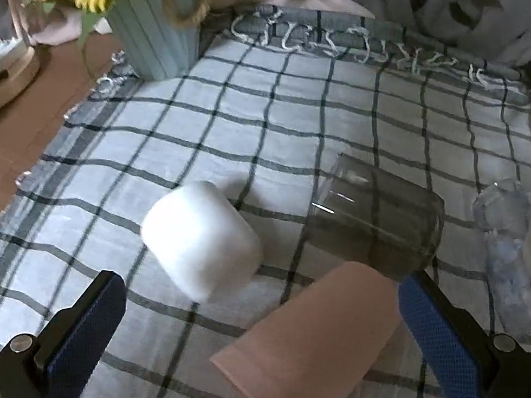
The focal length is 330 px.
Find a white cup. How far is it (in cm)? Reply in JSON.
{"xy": [201, 242], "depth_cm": 20.2}
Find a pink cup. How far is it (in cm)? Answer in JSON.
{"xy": [310, 347], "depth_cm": 15.5}
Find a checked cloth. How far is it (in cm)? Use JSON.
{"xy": [212, 115], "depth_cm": 36.3}
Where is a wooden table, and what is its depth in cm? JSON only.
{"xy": [12, 136], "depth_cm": 36.8}
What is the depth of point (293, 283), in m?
0.242
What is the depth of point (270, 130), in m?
0.345
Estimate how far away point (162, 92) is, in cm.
39.4
